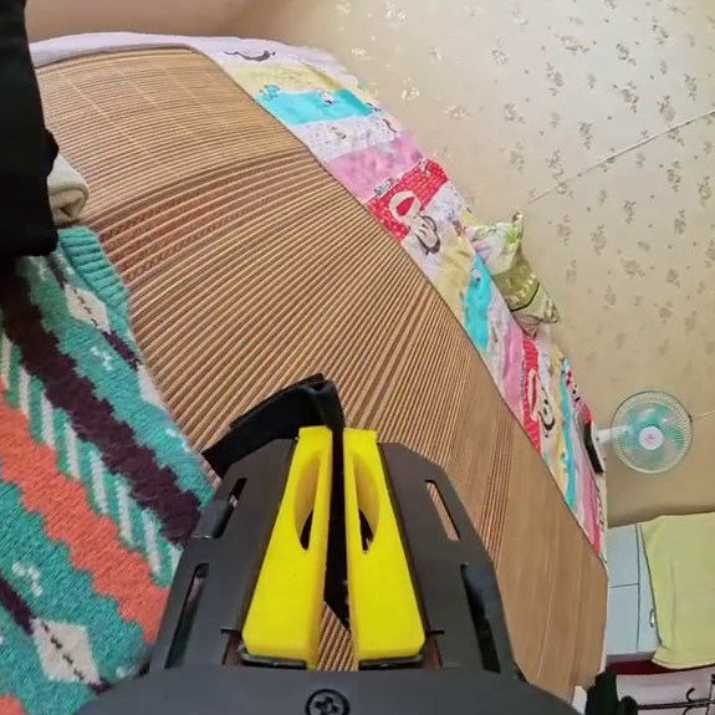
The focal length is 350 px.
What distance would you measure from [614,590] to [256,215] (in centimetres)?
243.0

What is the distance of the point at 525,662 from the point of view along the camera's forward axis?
18.22 inches

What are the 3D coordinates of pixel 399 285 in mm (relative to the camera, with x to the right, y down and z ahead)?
(73, -126, 612)

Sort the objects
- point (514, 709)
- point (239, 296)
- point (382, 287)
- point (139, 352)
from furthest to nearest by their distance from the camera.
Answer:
point (382, 287), point (239, 296), point (139, 352), point (514, 709)

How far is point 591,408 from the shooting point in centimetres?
148.1

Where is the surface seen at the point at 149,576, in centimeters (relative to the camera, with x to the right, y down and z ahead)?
(-10.9, 10.8, 13.8)

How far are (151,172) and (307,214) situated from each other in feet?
0.786

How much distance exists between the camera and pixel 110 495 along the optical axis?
0.480 feet

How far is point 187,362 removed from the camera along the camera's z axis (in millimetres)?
289

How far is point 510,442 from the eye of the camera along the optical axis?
72.3 centimetres

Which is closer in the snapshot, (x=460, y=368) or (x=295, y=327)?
(x=295, y=327)

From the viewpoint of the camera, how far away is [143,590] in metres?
0.132

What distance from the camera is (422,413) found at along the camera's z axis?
19.92 inches

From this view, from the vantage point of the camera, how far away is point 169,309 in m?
0.299

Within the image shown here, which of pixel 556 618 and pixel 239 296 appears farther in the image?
pixel 556 618

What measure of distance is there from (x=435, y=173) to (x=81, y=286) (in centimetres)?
117.1

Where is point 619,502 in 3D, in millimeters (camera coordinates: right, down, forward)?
(1639, 796, 1681)

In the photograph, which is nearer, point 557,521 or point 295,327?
point 295,327

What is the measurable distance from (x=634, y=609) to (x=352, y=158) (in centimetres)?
242.5

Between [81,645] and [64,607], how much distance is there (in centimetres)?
2.1

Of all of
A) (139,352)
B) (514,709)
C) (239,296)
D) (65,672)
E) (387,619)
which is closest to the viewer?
(514,709)

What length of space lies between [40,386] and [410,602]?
210 millimetres

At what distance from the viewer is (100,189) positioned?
0.291m
